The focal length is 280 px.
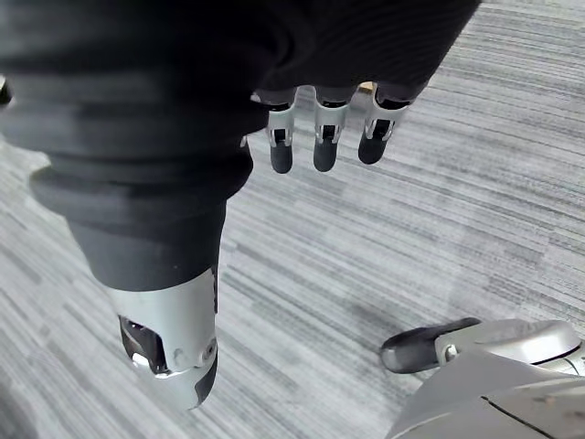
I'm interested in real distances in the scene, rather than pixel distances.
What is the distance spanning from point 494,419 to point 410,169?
1.827ft

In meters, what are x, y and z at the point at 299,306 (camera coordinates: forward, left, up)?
(0.615, -0.030, -0.172)

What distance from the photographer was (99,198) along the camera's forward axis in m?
0.053

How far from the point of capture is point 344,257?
0.607 meters

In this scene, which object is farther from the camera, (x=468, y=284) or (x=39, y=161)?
(x=39, y=161)

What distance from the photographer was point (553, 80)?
22.02 inches

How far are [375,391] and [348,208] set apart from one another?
37.4 cm

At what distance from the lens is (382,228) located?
597 millimetres

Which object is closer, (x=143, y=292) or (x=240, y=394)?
(x=143, y=292)

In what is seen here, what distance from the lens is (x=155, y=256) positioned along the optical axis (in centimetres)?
6.3

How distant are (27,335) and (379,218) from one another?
111.7 cm

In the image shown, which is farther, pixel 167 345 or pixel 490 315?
pixel 490 315

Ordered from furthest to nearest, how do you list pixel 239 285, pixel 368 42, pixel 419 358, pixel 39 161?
1. pixel 39 161
2. pixel 239 285
3. pixel 419 358
4. pixel 368 42

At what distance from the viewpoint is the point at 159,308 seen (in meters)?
0.070

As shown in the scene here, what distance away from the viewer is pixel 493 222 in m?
0.537

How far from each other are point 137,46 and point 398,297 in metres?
0.596

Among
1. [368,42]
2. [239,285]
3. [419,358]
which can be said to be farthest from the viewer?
[239,285]

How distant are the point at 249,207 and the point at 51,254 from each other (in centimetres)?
71.8

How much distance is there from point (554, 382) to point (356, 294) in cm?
45.0

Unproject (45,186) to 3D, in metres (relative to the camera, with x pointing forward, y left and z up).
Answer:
(0.054, 0.048, 0.009)

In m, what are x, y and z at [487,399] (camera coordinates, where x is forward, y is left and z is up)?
(0.145, -0.107, -0.090)

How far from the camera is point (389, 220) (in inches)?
23.47

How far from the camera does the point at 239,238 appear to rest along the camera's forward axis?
702 mm
